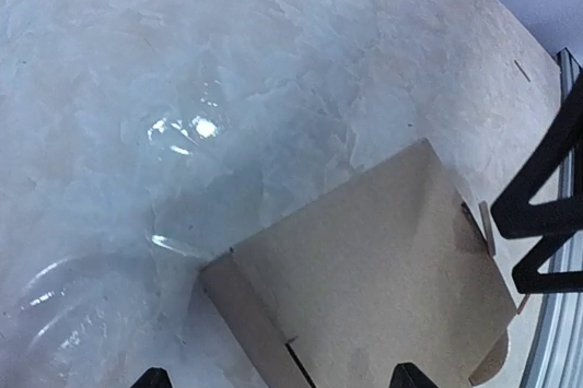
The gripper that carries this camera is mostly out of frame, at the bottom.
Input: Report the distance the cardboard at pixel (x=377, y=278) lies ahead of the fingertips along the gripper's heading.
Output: About 1.9 inches along the axis.
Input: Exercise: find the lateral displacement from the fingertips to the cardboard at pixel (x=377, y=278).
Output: Close to 1.5 inches right.
